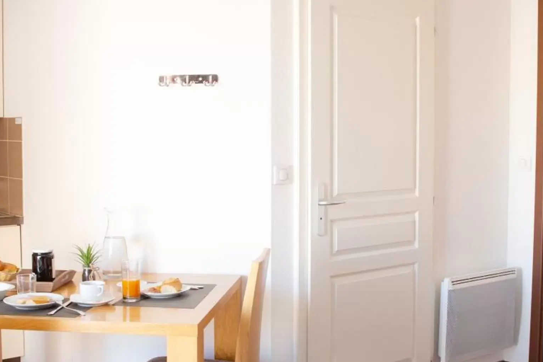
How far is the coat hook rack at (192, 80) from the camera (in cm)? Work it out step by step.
Edge pixels: (158, 80), (218, 80)
Actual size ≈ 25.9 cm
Size in the image = 218 - 158 = 60 px
Focal length ≈ 850 px
Distance = focal length * actual size / size in the image = 850 * 25.9 / 60 = 366.9 cm
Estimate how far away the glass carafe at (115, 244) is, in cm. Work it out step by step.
Edge pixels: (117, 210), (106, 280)
Actual size ≈ 29.6 cm
Size in the image = sqrt((117 - 106)^2 + (280 - 210)^2) = 71 px
Distance = focal length * actual size / size in the image = 850 * 29.6 / 71 = 354.4 cm
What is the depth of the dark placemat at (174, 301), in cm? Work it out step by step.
Edge pixels: (114, 304), (213, 288)
Actual size ≈ 36.0 cm
Size in the image = sqrt((213 - 114)^2 + (304 - 288)^2) = 100 px
Distance = focal length * actual size / size in the image = 850 * 36.0 / 100 = 306.0 cm
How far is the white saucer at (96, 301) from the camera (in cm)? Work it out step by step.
Edge pixels: (69, 299), (117, 300)
Actual size ≈ 17.0 cm
Size in the image = sqrt((117 - 69)^2 + (300 - 299)^2) = 48 px
Distance = focal length * actual size / size in the image = 850 * 17.0 / 48 = 301.0 cm
